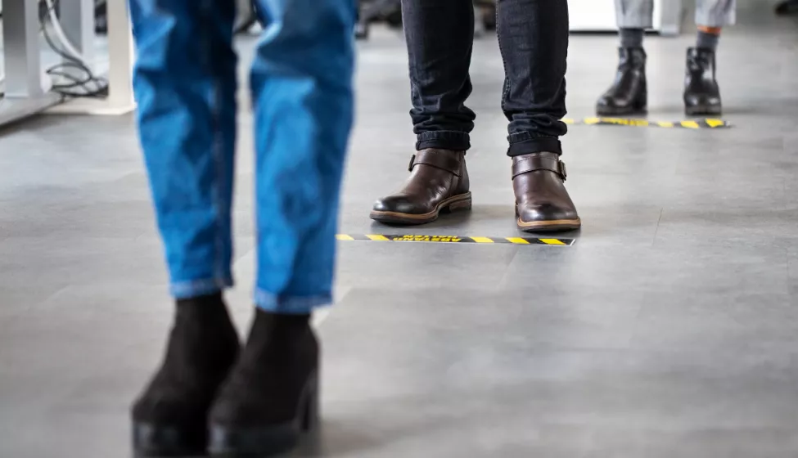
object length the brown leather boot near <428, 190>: 0.26m.
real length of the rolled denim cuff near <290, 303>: 0.13m.
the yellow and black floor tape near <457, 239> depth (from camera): 4.35m.
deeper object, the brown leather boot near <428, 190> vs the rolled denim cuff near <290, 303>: The brown leather boot.
